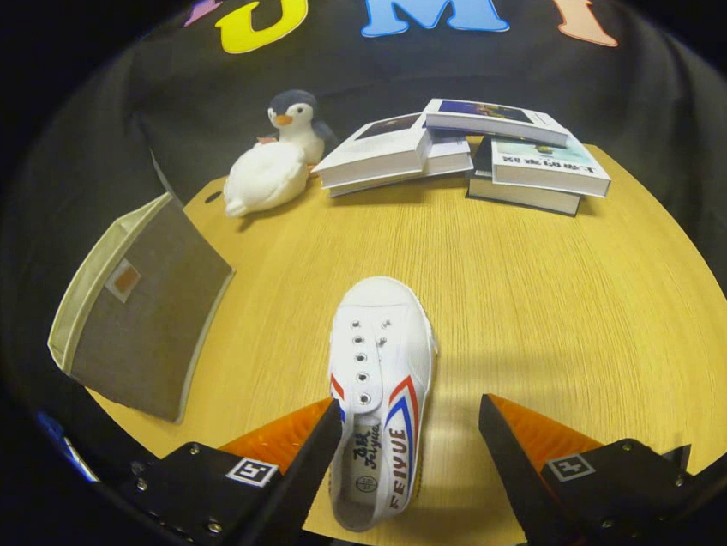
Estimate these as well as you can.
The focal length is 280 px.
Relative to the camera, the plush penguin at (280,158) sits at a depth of 0.449 m.
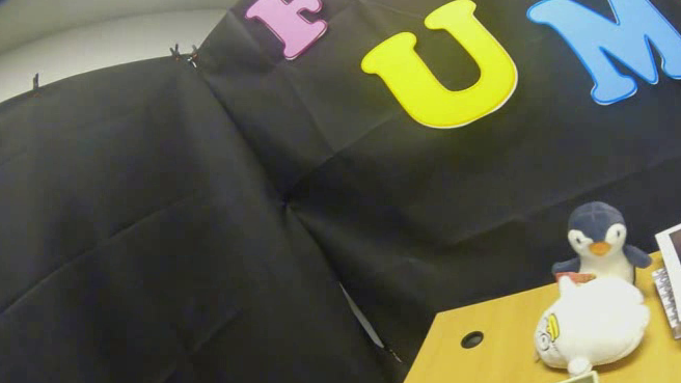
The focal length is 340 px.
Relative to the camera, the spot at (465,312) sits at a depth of 0.762 m.
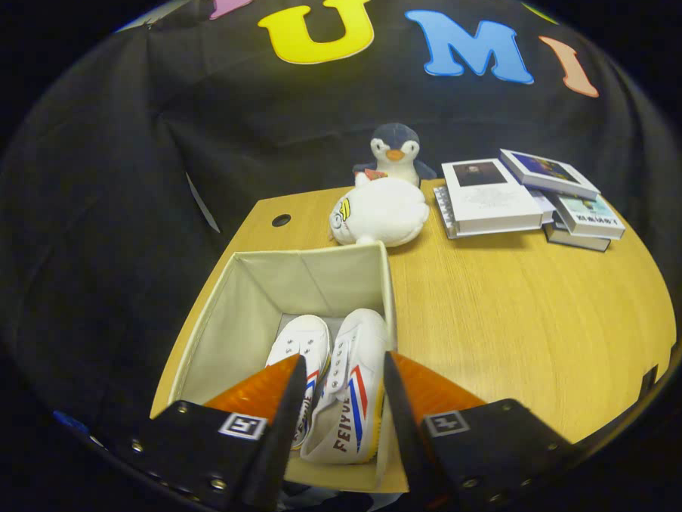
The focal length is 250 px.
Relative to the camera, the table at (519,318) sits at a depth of 0.302 m.
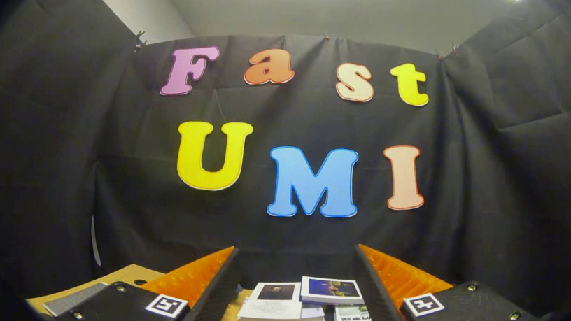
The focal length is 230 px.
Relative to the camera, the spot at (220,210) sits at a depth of 0.883 m.
